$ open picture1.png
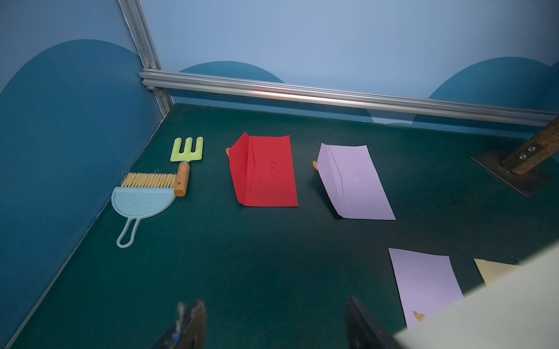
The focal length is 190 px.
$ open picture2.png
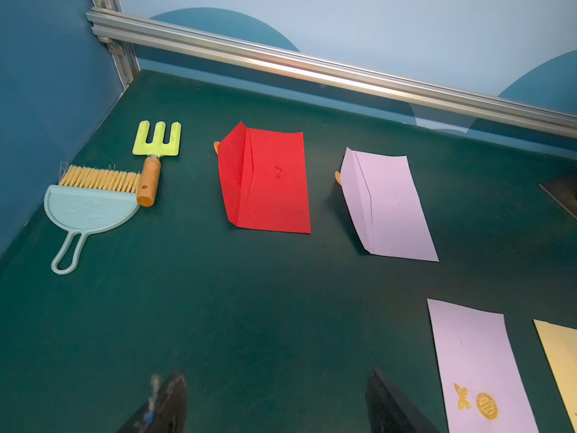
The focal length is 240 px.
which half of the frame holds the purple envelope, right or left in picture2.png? right
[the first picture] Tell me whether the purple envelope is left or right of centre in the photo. right
